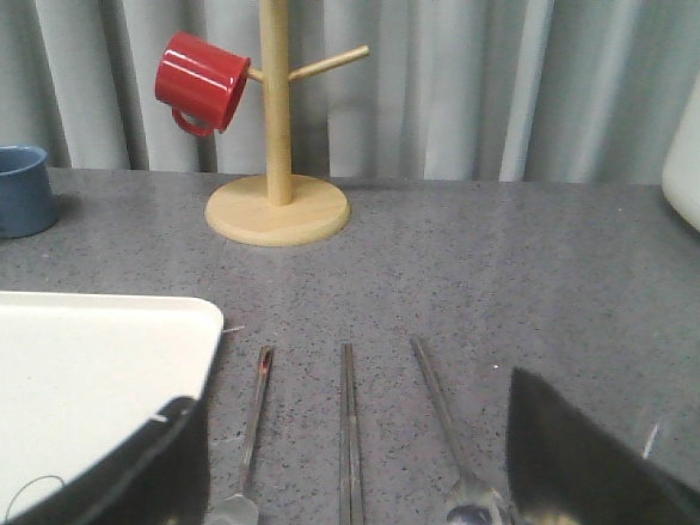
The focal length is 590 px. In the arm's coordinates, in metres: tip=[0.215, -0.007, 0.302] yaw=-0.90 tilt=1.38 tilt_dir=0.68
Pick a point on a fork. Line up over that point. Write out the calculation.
Fork: pixel (250, 445)
Going straight down, the gripper lands: below the picture
Offset right in the picture ≈ -0.070 m
Offset up in the picture ≈ 0.167 m
Picture right, in the arm's axes = (cos(yaw), sin(yaw)) = (cos(-0.90), sin(-0.90)) = (0.622, -0.783)
Picture up, in the arm's axes = (-sin(yaw), cos(yaw)) = (0.783, 0.622)
Move = offset right · picture right + offset up · picture up = -0.070 · (0.622, -0.783) + 0.167 · (0.783, 0.622) = (0.087, 0.159) m
Goal = tip + move = (0.215, -0.007) + (0.087, 0.159) = (0.302, 0.152) m
Length of the move = √(0.087² + 0.159²) = 0.181 m
Lined up to begin with (within 0.02 m)? 0.181 ≥ 0.02, so no
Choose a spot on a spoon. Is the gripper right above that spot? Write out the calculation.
Spoon: pixel (452, 445)
Going straight down, the gripper lands: below the picture
Offset right in the picture ≈ 0.053 m
Offset up in the picture ≈ 0.171 m
Picture right, in the arm's axes = (cos(yaw), sin(yaw)) = (cos(-0.90), sin(-0.90)) = (0.622, -0.783)
Picture up, in the arm's axes = (-sin(yaw), cos(yaw)) = (0.783, 0.622)
Move = offset right · picture right + offset up · picture up = 0.053 · (0.622, -0.783) + 0.171 · (0.783, 0.622) = (0.167, 0.065) m
Goal = tip + move = (0.215, -0.007) + (0.167, 0.065) = (0.382, 0.058) m
Length of the move = √(0.167² + 0.065²) = 0.179 m
Lined up (within 0.02 m)? 0.179 ≥ 0.02, so no
